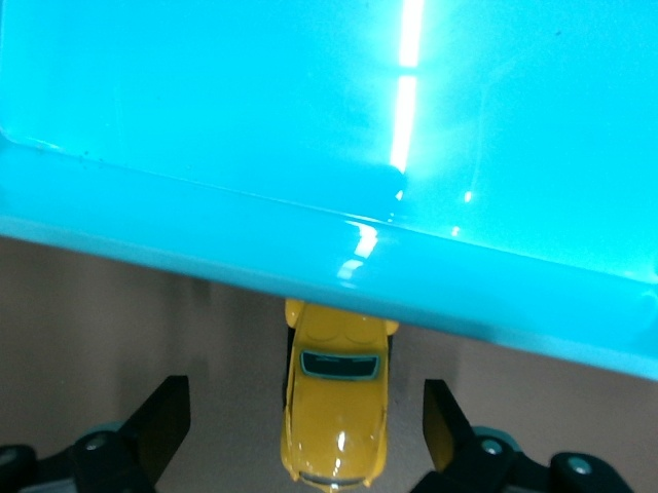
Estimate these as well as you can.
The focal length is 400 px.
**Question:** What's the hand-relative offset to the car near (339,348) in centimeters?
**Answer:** Right by 1.3 cm; up by 2.5 cm; back by 0.8 cm.

